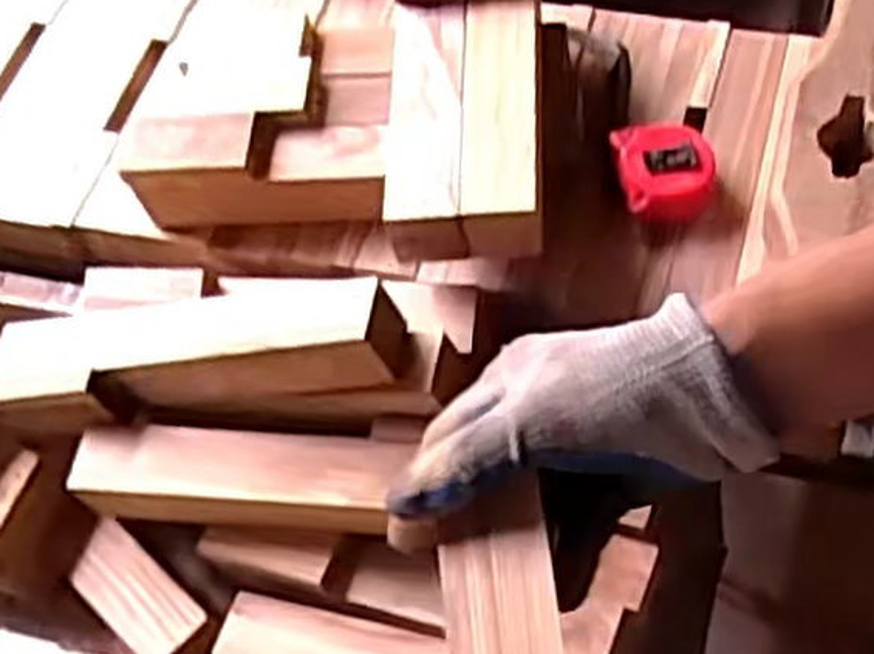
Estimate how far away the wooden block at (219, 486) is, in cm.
67.7
